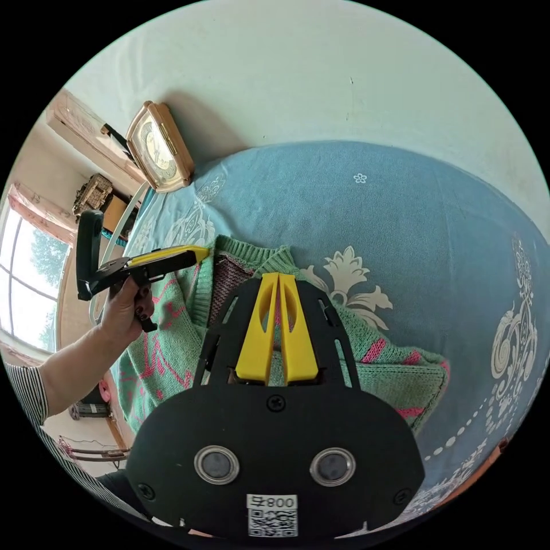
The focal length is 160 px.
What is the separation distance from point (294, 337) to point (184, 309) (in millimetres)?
216

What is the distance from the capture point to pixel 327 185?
0.716ft

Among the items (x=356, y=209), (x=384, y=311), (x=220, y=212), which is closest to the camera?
(x=384, y=311)

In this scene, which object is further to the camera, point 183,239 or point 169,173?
point 169,173

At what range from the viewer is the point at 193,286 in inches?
9.89

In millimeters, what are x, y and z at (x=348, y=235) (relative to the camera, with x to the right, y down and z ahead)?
(89, -55, 187)

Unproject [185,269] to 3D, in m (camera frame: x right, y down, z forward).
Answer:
(-0.170, -0.018, 0.268)

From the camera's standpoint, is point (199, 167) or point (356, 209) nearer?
point (356, 209)

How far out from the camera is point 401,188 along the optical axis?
0.168 m

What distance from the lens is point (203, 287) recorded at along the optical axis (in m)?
0.244

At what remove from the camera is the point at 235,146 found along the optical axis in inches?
14.47

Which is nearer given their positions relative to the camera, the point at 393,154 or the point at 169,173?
the point at 393,154

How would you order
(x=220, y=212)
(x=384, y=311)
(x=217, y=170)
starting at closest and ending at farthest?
(x=384, y=311) → (x=220, y=212) → (x=217, y=170)

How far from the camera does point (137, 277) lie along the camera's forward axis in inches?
6.07

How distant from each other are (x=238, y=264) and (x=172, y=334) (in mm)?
151

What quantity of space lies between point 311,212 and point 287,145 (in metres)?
0.219

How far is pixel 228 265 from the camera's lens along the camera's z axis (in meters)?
0.231

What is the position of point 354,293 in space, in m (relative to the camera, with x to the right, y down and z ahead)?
(0.086, 0.016, 0.167)

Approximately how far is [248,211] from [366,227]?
0.194 m

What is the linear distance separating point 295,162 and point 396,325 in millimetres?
312

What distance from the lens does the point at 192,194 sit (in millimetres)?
392

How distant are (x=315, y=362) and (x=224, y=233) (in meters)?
0.267

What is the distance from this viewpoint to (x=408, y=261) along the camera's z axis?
0.149 meters
